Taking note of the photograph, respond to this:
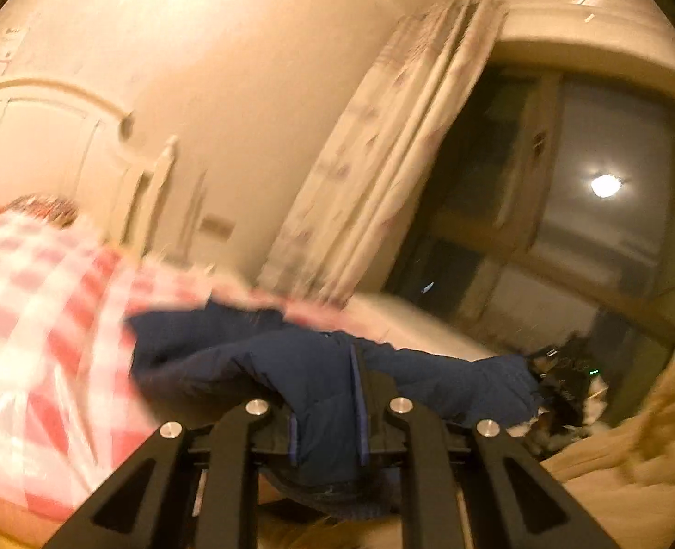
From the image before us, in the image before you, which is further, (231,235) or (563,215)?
(231,235)

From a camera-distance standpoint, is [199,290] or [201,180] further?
[201,180]

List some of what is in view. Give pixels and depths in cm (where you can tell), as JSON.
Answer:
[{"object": "red-and-white checked cover", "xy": [30, 328]}, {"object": "dark window", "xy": [585, 198]}, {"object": "navy quilted jacket", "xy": [322, 370]}, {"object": "pale curtain", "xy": [377, 161], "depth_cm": 119.3}]

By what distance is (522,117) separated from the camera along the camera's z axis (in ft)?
3.817

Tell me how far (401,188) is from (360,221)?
20.4 centimetres

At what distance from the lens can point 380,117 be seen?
4.162 ft

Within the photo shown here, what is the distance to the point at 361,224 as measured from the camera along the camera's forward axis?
1081 millimetres

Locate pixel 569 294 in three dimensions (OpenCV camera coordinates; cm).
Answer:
(95.7, 7.1, 89.1)

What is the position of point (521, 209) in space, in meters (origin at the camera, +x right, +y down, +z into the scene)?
(0.859, -0.307, 1.112)

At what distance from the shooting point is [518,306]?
1.071 m

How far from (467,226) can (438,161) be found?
386 mm

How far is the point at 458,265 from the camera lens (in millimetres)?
1328

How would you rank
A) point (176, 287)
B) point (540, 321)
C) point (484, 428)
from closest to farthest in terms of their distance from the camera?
point (484, 428) < point (176, 287) < point (540, 321)

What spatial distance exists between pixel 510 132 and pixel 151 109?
5.978 feet

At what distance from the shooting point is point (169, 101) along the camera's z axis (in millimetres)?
1010

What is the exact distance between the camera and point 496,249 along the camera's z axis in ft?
3.848

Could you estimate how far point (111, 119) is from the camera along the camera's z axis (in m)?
0.842

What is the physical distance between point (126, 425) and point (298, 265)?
45.49 inches
